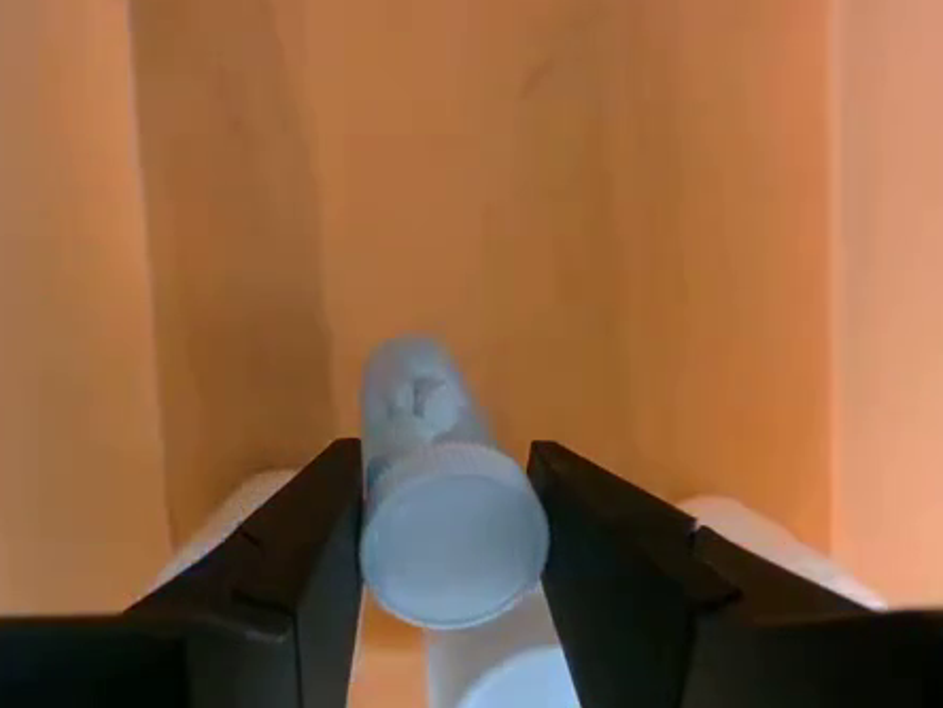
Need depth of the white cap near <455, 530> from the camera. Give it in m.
Somewhere near 0.090 m.

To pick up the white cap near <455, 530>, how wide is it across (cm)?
Roughly 2.4 cm.

